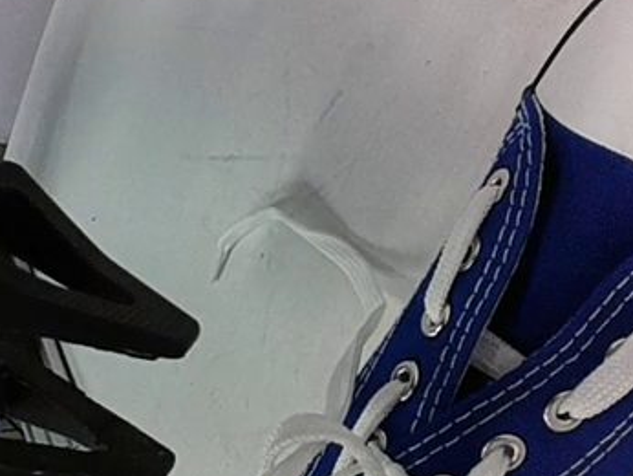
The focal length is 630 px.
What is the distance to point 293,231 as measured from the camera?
0.854 feet

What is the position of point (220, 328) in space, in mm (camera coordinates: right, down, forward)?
(-45, 43, 292)

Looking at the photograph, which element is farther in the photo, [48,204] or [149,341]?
[48,204]

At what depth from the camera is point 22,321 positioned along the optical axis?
114mm

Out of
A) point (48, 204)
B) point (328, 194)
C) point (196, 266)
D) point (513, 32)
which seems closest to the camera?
point (48, 204)

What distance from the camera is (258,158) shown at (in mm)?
281

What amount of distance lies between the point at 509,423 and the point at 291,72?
0.189m

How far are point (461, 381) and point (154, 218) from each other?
242mm

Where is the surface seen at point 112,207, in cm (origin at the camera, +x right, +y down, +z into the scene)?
(-12.9, -1.9, 38.6)

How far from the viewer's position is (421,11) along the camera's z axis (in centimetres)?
22.1

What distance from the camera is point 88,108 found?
431mm

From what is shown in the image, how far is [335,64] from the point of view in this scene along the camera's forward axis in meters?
0.250

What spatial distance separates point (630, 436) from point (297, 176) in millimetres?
173

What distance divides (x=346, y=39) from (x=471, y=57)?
0.062 meters

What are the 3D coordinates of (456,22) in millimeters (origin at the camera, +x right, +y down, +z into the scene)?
(50, -74, 209)

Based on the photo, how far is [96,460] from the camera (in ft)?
0.435

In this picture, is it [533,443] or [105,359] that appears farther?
[105,359]

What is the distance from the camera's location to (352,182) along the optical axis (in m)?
0.240

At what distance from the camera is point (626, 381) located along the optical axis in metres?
0.115

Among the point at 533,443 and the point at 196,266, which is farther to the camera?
the point at 196,266

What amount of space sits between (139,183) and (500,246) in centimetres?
27.1

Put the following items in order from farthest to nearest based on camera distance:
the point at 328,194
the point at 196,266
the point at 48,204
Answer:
the point at 196,266 → the point at 328,194 → the point at 48,204

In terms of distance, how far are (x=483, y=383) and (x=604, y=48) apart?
0.081m
